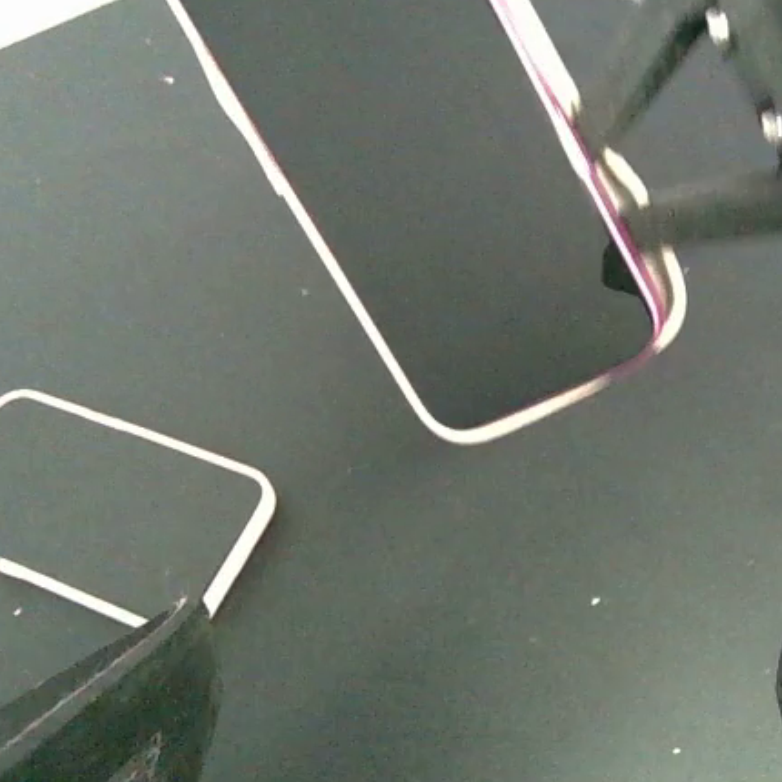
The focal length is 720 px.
<question>L/R offset to the magenta phone at (402, 97) from the tips (cm)? Count left as positive.</question>
<answer>2.3</answer>
<question>What advance is still needed to bring the fingertips level with the magenta phone at (402, 97) (cm)?</question>
<answer>10.2</answer>
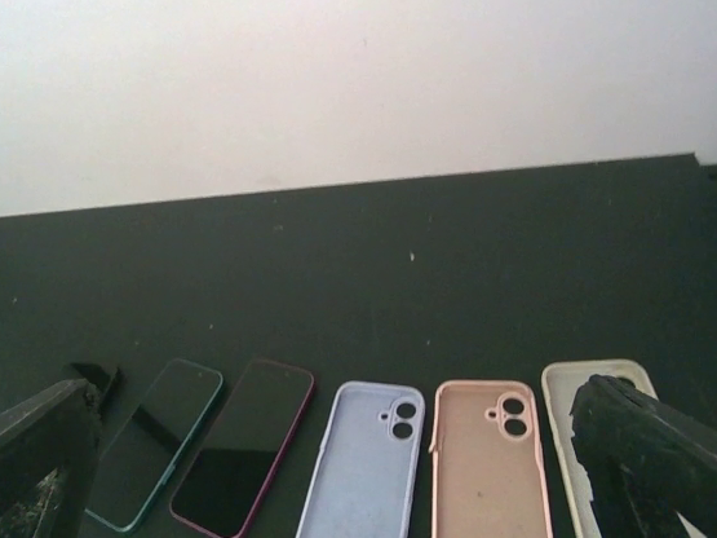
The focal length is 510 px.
<question>L/R offset to the teal phone at (138, 461) from the tips (cm)? Count left as positive.</question>
<answer>16.4</answer>
<question>What advance is still needed to bring the fingertips level with the teal phone at (138, 461) (cm)?</question>
<answer>22.6</answer>
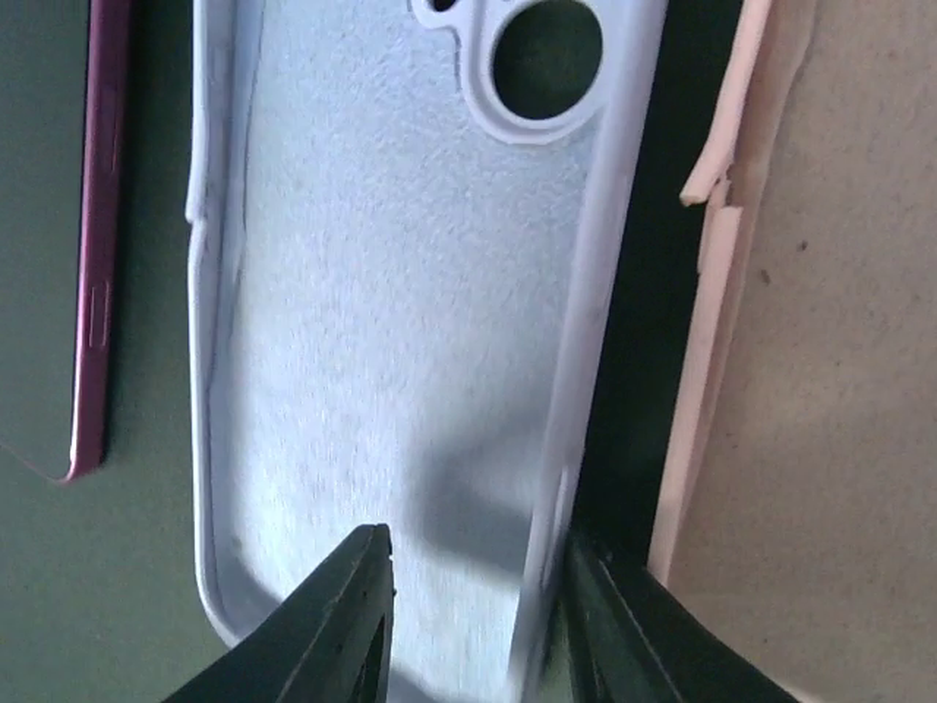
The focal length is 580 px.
<question>L/R offset to the pink phone at (63, 57) from the tips (cm)? Use signs: + is left.</question>
<answer>8.4</answer>
<question>What advance is still needed to bring the fingertips level with the pink phone at (63, 57) (cm)?</question>
<answer>5.5</answer>
